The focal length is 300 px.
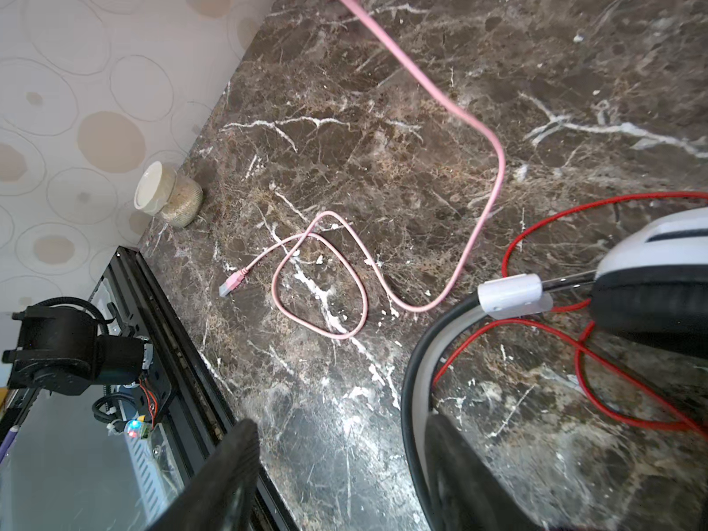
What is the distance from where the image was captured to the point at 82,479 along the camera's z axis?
443mm

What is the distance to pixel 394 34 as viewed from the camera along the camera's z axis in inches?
14.84

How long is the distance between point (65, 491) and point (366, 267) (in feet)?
1.959

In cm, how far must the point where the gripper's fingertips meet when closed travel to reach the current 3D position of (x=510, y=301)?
13.1

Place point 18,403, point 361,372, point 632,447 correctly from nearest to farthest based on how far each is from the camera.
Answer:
point 632,447 → point 361,372 → point 18,403

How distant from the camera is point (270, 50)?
533mm

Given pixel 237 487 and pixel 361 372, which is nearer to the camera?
pixel 237 487

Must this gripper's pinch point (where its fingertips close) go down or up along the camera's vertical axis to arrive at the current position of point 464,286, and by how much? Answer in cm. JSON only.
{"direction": "up", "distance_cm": 3.3}

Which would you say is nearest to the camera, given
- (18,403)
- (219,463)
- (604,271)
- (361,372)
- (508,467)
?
(219,463)

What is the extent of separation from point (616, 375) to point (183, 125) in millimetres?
760

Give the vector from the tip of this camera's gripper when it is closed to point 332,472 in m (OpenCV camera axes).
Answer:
(-0.014, 0.118, 0.164)

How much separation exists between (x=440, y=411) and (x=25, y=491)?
0.784 metres

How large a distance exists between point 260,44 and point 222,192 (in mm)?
298

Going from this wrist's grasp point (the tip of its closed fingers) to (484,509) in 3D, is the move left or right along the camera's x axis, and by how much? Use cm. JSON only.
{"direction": "right", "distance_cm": 3.1}

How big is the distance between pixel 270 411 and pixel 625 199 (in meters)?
0.344

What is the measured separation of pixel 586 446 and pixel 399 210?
213mm

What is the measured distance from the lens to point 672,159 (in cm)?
20.6

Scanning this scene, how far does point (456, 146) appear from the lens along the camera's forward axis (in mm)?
289

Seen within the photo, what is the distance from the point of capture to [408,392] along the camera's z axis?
0.711 ft

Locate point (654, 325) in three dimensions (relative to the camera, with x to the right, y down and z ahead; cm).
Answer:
(12.6, 2.4, 13.1)

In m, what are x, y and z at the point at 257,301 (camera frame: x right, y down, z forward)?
(-0.120, 0.042, 0.364)

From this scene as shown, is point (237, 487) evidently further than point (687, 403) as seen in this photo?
No

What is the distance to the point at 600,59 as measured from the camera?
24.7cm

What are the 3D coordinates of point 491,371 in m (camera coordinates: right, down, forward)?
(0.100, 0.072, 0.222)

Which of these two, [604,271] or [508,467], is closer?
[604,271]

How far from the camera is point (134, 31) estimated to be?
50.8 cm

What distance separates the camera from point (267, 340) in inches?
13.33
